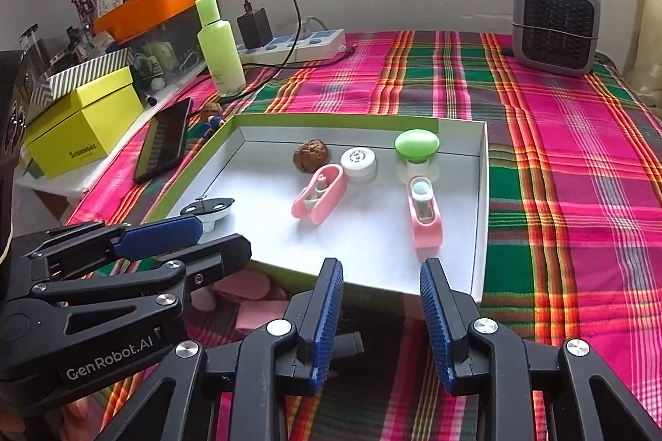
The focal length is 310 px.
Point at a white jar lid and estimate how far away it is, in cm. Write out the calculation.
Location: (359, 162)
Edge pixels: (341, 164), (376, 164)
Apparent span = 376 − 341 = 35 px
Physical span ≈ 2.7 cm
Depth = focal length × physical span ÷ apparent span = 310 × 2.7 ÷ 35 = 23.9 cm
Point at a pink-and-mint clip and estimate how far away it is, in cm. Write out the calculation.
Location: (325, 189)
Edge pixels: (304, 217), (341, 167)
Apparent span = √((341 − 304)² + (217 − 167)²) = 62 px
Physical span ≈ 4.7 cm
Depth = focal length × physical span ÷ apparent span = 310 × 4.7 ÷ 62 = 23.5 cm
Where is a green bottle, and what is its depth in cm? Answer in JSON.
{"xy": [216, 36], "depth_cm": 34.4}
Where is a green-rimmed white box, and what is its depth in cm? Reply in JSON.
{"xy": [247, 162], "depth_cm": 28.2}
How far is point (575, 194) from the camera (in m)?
0.21
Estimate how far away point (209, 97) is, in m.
0.42
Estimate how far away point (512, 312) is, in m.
0.16
